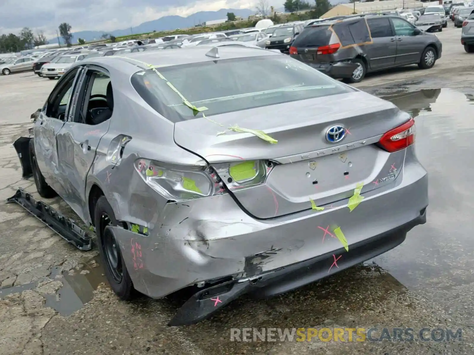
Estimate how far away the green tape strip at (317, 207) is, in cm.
286.3
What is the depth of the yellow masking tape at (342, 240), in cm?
292.8
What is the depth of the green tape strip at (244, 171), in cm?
271.3
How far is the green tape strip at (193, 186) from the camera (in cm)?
269.7
